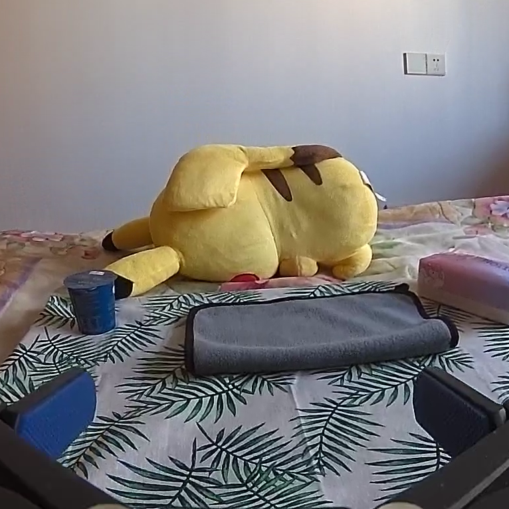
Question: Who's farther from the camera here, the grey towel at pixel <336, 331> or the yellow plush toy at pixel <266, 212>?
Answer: The yellow plush toy

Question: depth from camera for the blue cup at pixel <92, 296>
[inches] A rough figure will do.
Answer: Approximately 22 inches

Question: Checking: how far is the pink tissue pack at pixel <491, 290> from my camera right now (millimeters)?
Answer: Approximately 570 millimeters

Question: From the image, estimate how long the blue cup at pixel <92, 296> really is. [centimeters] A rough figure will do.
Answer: Approximately 8 centimeters

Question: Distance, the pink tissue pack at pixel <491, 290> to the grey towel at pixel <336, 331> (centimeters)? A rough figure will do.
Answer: Approximately 21 centimeters

